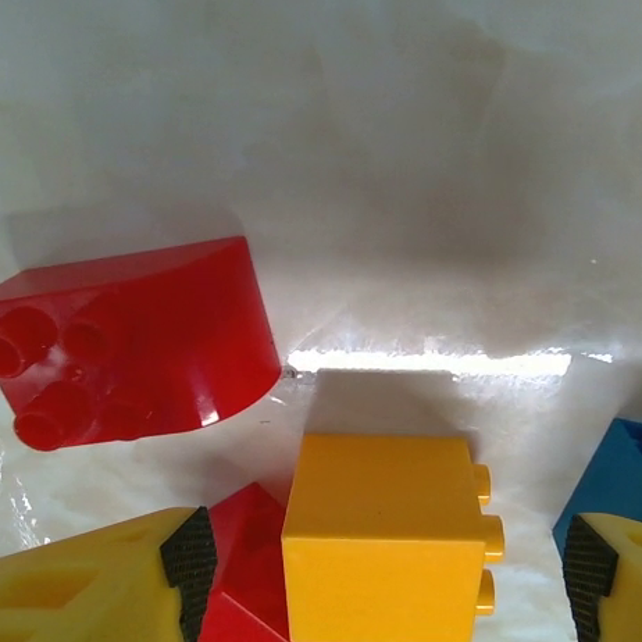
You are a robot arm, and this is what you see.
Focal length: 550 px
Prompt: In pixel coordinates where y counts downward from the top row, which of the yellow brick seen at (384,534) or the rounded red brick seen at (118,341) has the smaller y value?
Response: the rounded red brick

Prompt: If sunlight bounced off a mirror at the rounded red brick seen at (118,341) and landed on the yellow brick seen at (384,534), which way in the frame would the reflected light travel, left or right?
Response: right

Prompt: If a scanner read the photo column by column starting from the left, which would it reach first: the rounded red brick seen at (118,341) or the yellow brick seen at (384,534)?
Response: the rounded red brick

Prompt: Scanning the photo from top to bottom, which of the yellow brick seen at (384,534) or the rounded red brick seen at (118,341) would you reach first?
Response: the rounded red brick

